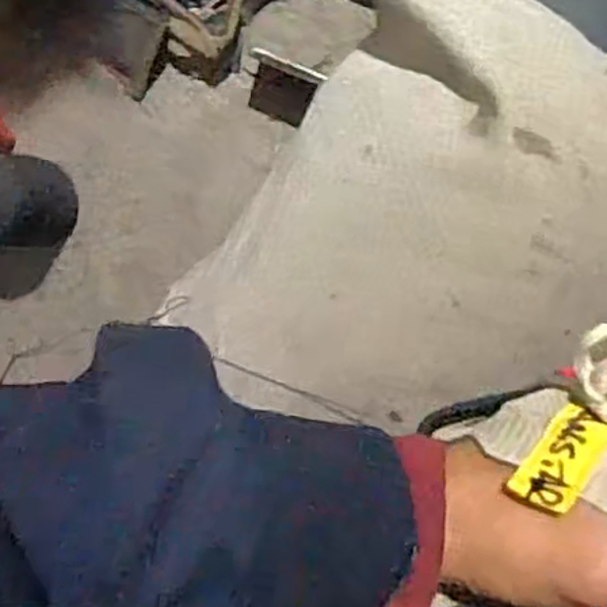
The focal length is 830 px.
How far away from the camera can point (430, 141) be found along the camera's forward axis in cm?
35.8

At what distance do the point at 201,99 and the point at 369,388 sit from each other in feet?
1.578

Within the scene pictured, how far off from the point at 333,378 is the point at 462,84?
138 mm

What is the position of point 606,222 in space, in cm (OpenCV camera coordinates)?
(11.8, -3.3, 34.5)

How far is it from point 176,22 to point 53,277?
26.5 cm

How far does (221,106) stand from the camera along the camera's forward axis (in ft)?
2.510

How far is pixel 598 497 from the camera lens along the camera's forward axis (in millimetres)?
295

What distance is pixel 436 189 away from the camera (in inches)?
13.58

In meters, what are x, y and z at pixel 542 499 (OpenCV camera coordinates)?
(0.075, 0.061, 0.286)

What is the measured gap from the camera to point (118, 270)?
0.783 meters

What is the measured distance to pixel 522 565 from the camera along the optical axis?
28.6 centimetres

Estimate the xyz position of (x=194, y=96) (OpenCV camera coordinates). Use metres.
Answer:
(-0.103, -0.195, 0.764)

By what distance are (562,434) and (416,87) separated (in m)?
0.172

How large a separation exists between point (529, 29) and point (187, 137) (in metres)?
0.455

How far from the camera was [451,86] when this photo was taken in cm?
37.2

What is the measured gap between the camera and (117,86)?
750 mm

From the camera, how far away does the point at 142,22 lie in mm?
721

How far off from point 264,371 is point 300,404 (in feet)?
0.067
